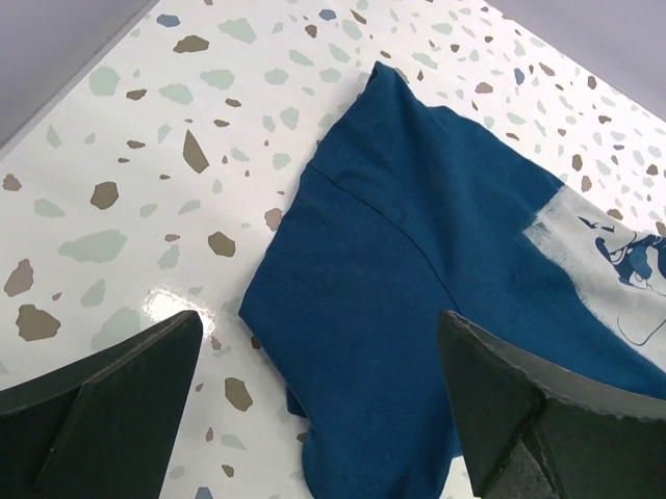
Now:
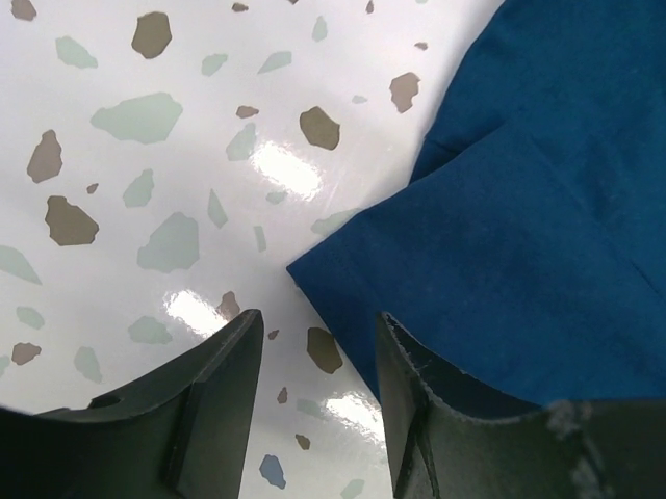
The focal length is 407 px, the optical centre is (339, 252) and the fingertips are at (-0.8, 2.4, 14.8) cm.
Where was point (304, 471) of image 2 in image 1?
[231, 496]
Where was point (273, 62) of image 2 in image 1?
[188, 207]
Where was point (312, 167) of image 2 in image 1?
[218, 269]
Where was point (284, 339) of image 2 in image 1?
[207, 390]
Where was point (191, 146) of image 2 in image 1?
[133, 261]
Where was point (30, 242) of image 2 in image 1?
[3, 341]
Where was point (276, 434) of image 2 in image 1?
[206, 467]
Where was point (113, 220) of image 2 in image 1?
[73, 318]
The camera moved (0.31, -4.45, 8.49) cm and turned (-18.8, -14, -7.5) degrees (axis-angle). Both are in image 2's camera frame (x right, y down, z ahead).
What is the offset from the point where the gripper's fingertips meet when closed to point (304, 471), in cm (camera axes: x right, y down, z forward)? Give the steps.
Same point in image 1: (231, 496)
Lens distortion: small
Corrected for the turn = (231, 496) rotated by (18.8, 14, 7.5) degrees = (322, 327)
Shift in y = 327 − 471 = -144 px
Pixels from centre = 327 − 252 = 75 px
Depth = (focal length × move down − pixels from centre × move ahead) ÷ shift = (407 × (-4.45) − 75 × 8.49) ÷ (-144) = (-1811.15 − 636.75) ÷ (-144) = -2447.9 ÷ (-144) = 17.0 cm
Right of the camera = (x − centre x) × depth ÷ focal length = (304 − 339) × 17.0 ÷ 407 = -1.5 cm
Down from the camera = (y − centre y) × depth ÷ focal length = (471 − 252) × 17.0 ÷ 407 = 9.1 cm
Offset = (right, down, depth) − fingertips = (-1.5, 9.1, 17.0) − (-0.8, 2.4, 14.8) = (-0.7, 6.7, 2.2) cm
Is that point where the fingertips would close? no
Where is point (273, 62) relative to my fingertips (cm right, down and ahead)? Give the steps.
Same point in image 1: (188, 207)
Lens distortion: small
Corrected for the turn = (188, 207) rotated by (18.8, 14, 7.5) degrees = (301, 54)
Shift in x = 301 − 273 = 28 px
Pixels from centre = 301 − 339 = -38 px
Depth = (focal length × move right − pixels from centre × move ahead) ÷ shift = (407 × 0.31 − (-38) × 8.49) ÷ 28 = (126.17 − (-322.62)) ÷ 28 = 448.79 ÷ 28 = 16.0 cm
Right of the camera = (x − centre x) × depth ÷ focal length = (273 − 339) × 16.0 ÷ 407 = -2.6 cm
Down from the camera = (y − centre y) × depth ÷ focal length = (62 − 252) × 16.0 ÷ 407 = -7.5 cm
Offset = (right, down, depth) − fingertips = (-2.6, -7.5, 16.0) − (-0.8, 2.4, 14.8) = (-1.8, -9.9, 1.2) cm
Is that point where the fingertips would close? no
